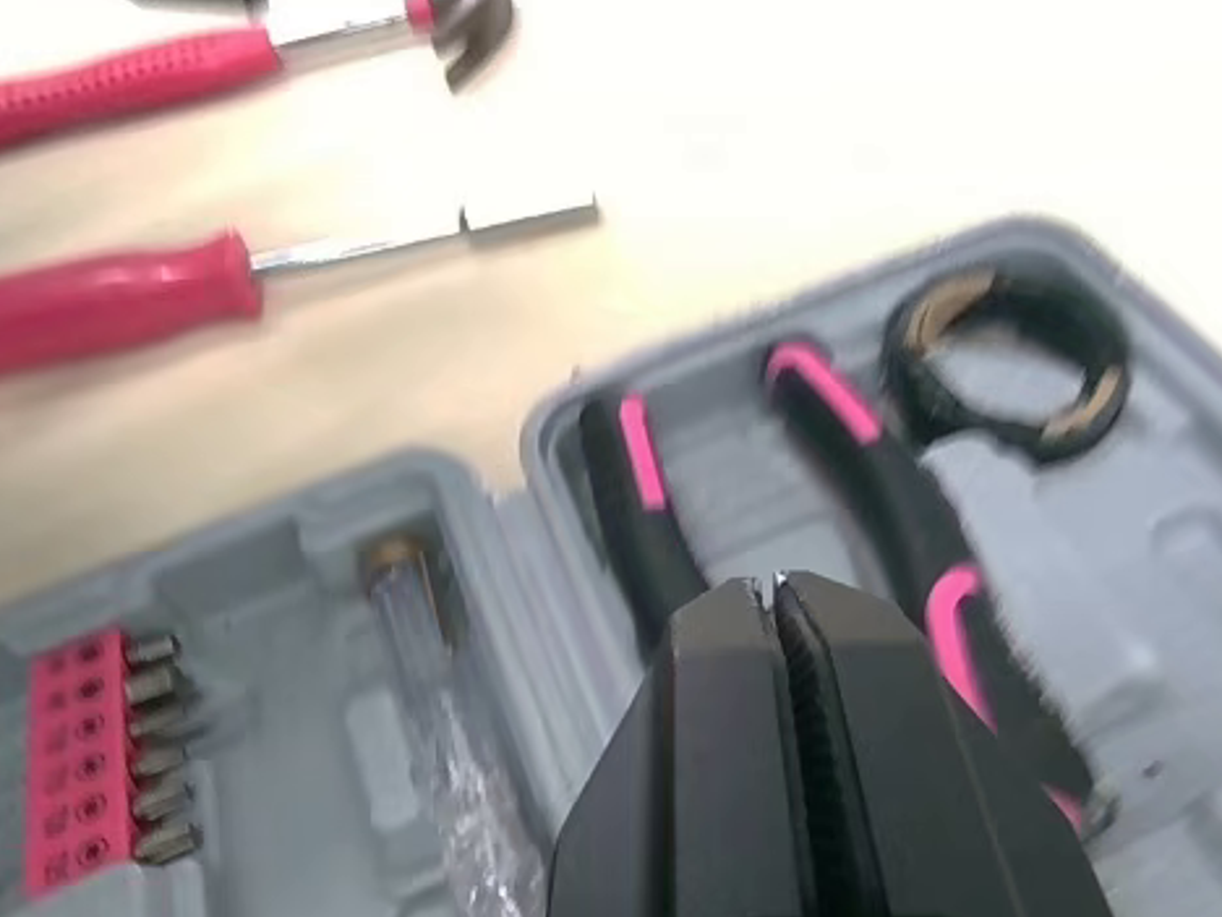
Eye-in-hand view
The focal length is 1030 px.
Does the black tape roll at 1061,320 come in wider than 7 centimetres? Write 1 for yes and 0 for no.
0
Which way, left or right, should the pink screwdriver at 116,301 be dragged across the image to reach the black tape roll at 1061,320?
right
